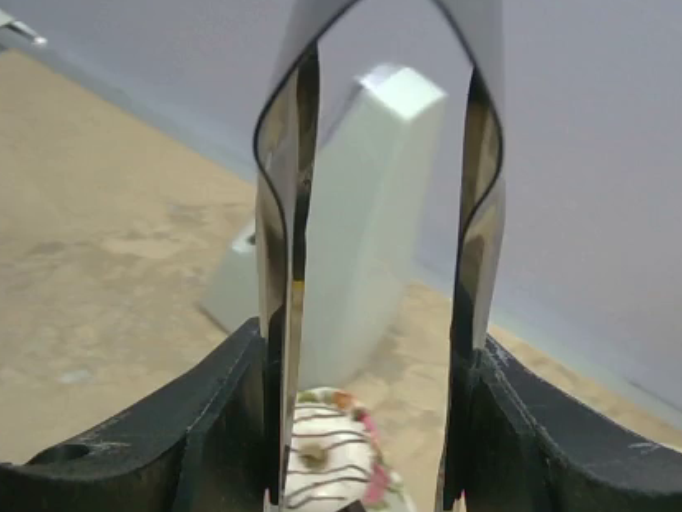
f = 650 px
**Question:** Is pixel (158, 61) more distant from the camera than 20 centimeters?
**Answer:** yes

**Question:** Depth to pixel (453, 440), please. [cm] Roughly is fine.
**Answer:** Roughly 13 centimeters from the viewpoint.

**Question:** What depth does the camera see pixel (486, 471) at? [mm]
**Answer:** I'd say 105 millimeters.

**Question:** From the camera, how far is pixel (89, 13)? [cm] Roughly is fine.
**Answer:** 55 centimeters from the camera.

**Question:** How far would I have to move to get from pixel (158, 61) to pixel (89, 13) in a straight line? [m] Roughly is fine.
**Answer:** Approximately 0.07 meters.

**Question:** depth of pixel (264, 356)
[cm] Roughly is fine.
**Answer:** Around 13 centimeters.

